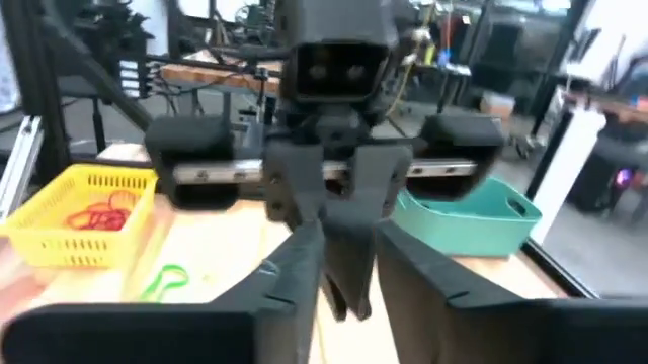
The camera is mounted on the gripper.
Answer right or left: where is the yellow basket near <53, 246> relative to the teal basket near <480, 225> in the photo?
left
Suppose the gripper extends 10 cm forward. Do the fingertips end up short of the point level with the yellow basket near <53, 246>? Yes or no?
Yes
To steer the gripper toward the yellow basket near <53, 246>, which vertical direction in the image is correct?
down
